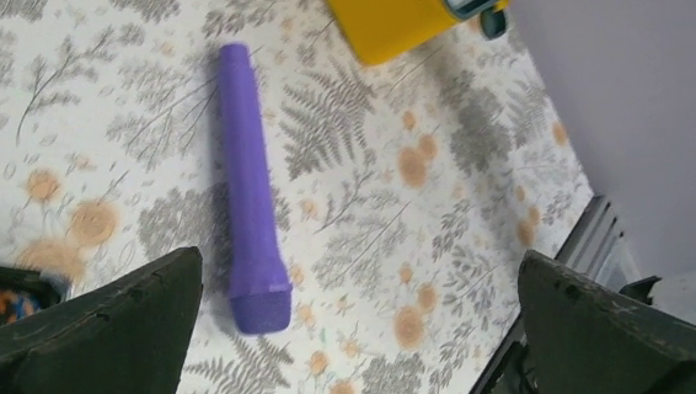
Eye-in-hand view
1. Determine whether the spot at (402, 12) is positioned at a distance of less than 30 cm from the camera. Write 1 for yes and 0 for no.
0
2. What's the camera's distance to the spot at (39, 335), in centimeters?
Approx. 9 cm
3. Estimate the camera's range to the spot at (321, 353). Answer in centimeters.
Approx. 46 cm
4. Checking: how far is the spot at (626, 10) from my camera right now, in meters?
Approx. 0.73 m
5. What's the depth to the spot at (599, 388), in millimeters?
Approx. 94 mm
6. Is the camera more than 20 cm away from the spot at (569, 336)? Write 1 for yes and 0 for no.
0
